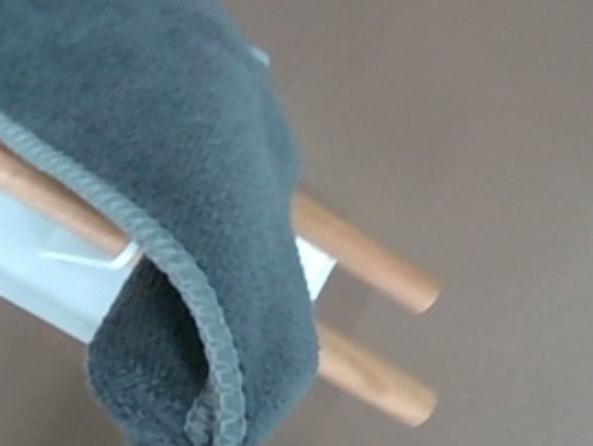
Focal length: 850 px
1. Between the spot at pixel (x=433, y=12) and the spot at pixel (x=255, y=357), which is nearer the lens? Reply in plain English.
Weighing the spot at pixel (x=255, y=357) against the spot at pixel (x=433, y=12) for camera distance, the nearer is the spot at pixel (x=255, y=357).
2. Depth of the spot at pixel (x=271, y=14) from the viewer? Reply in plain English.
Looking through the camera, the spot at pixel (x=271, y=14) is about 15.9 inches away.
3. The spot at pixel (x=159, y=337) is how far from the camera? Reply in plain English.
Relative to the camera, the spot at pixel (x=159, y=337) sits at a depth of 6.8 inches.
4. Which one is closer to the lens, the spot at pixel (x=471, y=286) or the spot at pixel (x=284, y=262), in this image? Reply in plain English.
For the spot at pixel (x=471, y=286) versus the spot at pixel (x=284, y=262), closer to the camera is the spot at pixel (x=284, y=262).
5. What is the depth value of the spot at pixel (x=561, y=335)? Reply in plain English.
The estimated depth of the spot at pixel (x=561, y=335) from the camera is 18.9 inches.
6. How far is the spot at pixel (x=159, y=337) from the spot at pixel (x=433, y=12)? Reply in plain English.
The distance separating the spot at pixel (x=159, y=337) and the spot at pixel (x=433, y=12) is roughly 12.5 inches.
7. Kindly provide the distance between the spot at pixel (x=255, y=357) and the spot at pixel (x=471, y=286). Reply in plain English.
The vector from the spot at pixel (x=255, y=357) to the spot at pixel (x=471, y=286) has a length of 12.3 inches.
